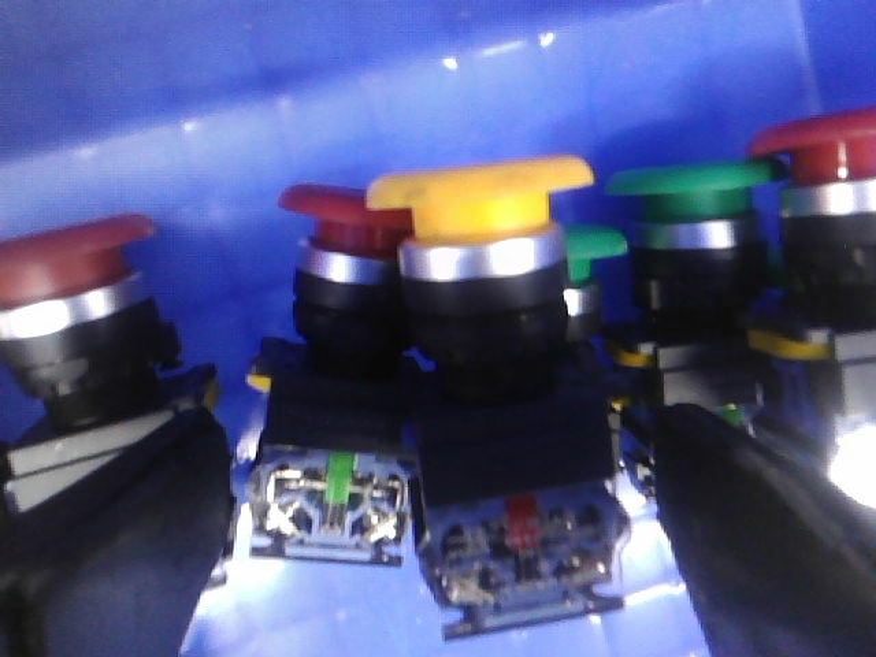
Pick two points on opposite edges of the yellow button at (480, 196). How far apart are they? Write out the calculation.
Physical span ≈ 1.3 cm
Edge pixels: (477, 166), (485, 239)
Span in the image = √((485 − 477)² + (239 − 166)²) = 73 px
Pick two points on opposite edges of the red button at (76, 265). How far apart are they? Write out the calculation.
Physical span ≈ 1.2 cm
Edge pixels: (68, 228), (83, 292)
Span in the image = √((83 − 68)² + (292 − 228)²) = 66 px
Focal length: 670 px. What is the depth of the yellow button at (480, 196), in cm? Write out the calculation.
Distance from the camera = focal length × physical span / span in the image = 670 × 1.3 / 73 = 11.9 cm
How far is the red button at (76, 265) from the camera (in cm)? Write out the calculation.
Distance from the camera = focal length × physical span / span in the image = 670 × 1.2 / 66 = 12.2 cm
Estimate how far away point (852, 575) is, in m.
0.067
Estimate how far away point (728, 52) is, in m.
0.175
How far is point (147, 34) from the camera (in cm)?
14.9
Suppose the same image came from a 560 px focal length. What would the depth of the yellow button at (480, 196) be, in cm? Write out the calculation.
Distance from the camera = focal length × physical span / span in the image = 560 × 1.3 / 73 = 10.0 cm
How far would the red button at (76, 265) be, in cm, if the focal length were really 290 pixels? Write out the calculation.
Distance from the camera = focal length × physical span / span in the image = 290 × 1.2 / 66 = 5.3 cm
